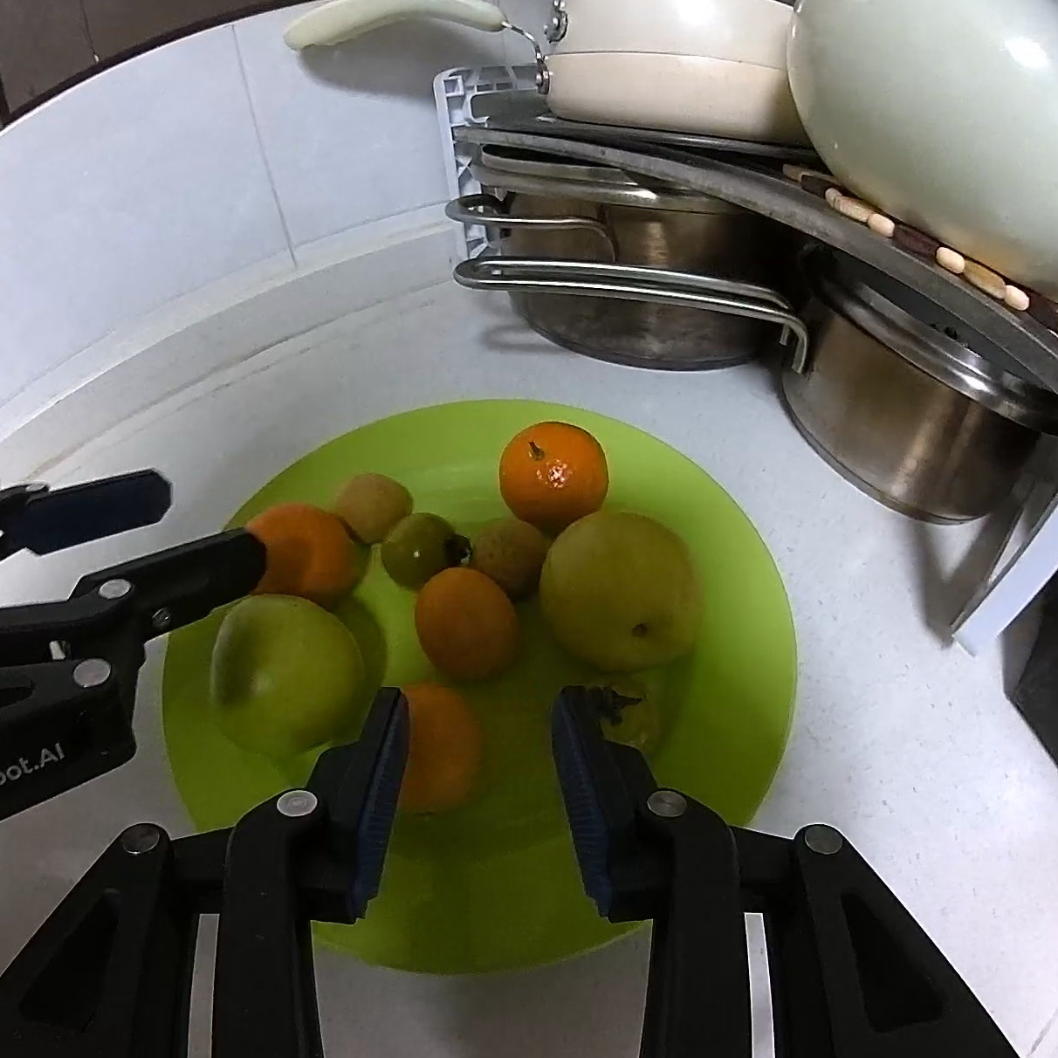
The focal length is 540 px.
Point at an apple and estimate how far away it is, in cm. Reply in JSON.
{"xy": [620, 588], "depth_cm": 14.2}
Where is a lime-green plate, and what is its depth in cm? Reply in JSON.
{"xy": [479, 888], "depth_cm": 12.5}
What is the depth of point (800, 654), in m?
0.167
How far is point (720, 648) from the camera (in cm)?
15.9
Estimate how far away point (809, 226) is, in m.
0.129
